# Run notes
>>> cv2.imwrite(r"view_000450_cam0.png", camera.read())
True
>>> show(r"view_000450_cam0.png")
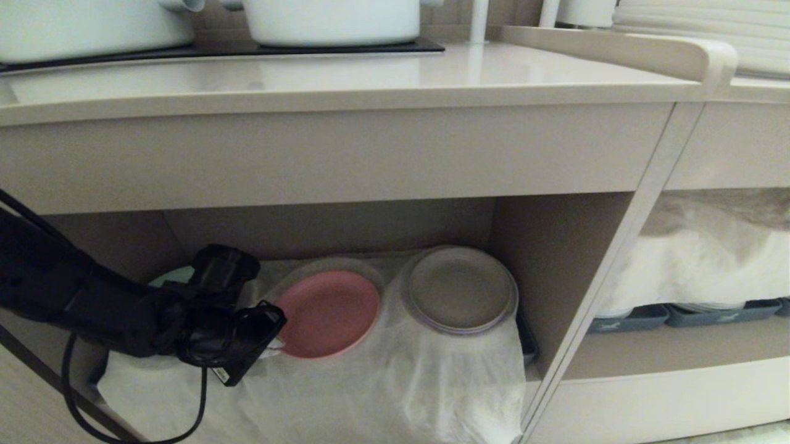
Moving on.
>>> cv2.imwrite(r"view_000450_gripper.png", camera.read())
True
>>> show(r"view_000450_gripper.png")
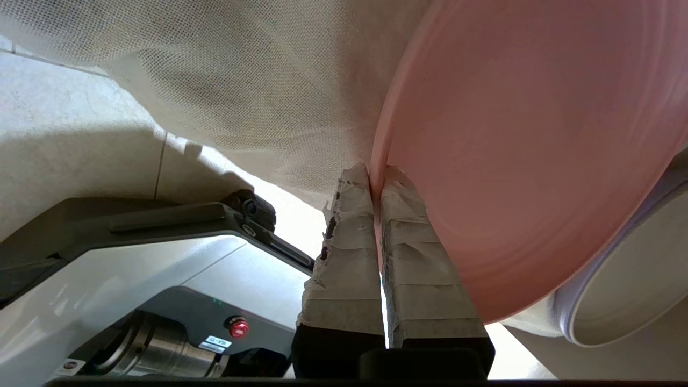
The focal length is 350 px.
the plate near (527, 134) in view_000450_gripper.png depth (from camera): 0.19 meters
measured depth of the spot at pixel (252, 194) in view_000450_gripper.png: 0.63 meters
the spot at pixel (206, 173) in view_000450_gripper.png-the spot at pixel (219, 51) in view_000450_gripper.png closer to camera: The spot at pixel (219, 51) in view_000450_gripper.png
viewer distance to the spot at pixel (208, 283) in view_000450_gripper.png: 0.45 meters
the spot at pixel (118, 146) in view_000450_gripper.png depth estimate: 0.56 meters
